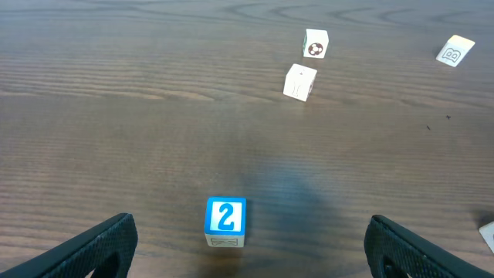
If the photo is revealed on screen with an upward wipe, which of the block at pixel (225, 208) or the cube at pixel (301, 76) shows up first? the block
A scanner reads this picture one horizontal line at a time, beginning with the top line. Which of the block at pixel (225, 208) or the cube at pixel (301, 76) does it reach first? the cube
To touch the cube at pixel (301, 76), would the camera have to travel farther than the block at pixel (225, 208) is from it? yes
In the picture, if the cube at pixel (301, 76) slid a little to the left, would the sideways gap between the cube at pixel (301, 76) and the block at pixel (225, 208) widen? no
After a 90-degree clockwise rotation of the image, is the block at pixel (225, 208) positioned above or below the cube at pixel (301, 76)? above
